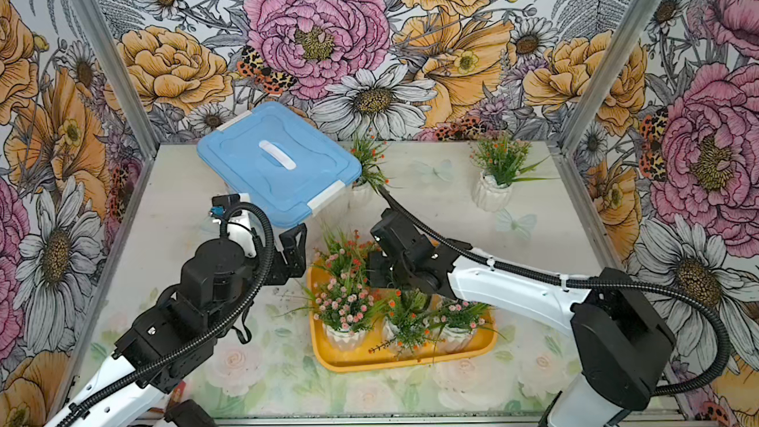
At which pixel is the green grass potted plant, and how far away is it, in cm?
(500, 157), 104.8 cm
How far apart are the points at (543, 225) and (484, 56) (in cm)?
43.8
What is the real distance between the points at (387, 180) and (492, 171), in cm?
26.7
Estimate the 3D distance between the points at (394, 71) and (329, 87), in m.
0.175
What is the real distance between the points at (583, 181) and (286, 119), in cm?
83.6
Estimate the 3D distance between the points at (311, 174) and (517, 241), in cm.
51.9
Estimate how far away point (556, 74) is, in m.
1.110
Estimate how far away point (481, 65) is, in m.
1.093
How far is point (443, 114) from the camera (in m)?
1.206
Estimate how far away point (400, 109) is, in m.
1.204
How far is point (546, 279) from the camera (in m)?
0.517
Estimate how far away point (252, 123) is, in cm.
104.4
